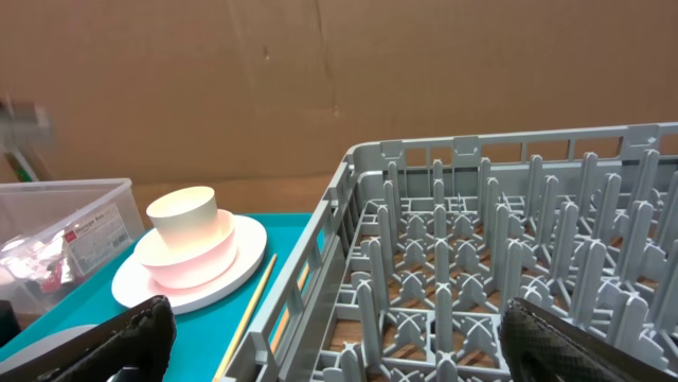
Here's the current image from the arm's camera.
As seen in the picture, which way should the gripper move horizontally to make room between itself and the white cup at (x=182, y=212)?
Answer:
right
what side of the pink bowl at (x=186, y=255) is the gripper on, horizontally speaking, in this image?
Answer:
right
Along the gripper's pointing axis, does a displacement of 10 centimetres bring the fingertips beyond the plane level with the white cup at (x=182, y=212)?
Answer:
No
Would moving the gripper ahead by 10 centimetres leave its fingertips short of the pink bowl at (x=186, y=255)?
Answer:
Yes
